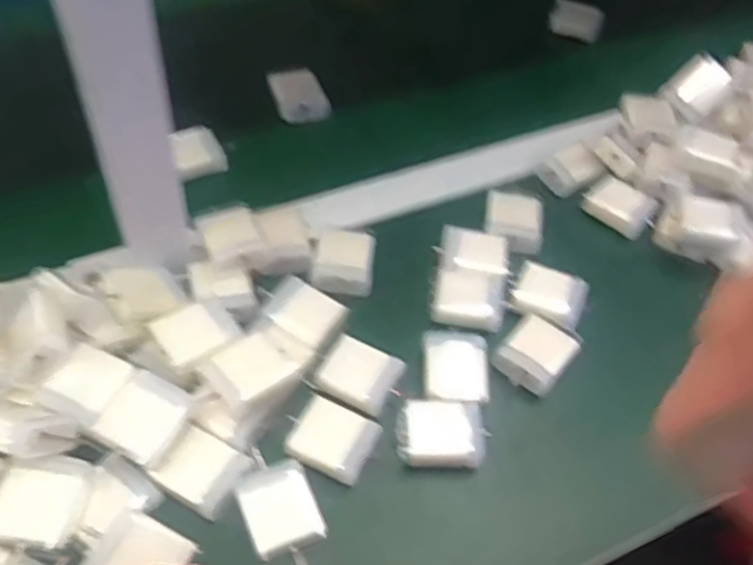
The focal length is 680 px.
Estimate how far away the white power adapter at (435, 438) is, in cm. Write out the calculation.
Opposite edges: (395, 434), (484, 434)
Real span ≈ 5.7 cm
Apparent span = 484 − 395 = 89 px
Distance from the camera = focal length × real span / apparent span = 680 × 5.7 / 89 = 43.6 cm
